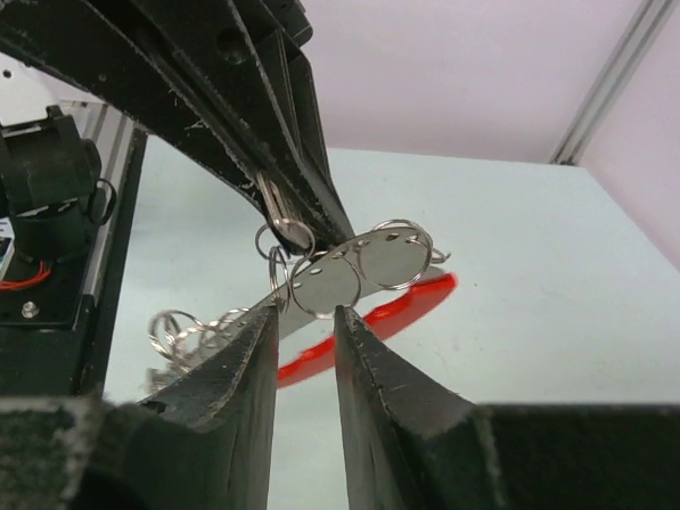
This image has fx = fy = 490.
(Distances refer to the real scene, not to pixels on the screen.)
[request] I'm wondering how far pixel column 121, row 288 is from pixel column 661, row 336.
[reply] Roughly 23.1 in
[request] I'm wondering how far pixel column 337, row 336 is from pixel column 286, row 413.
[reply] Roughly 12.0 in
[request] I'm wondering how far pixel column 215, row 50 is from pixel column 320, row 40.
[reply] Roughly 24.0 in
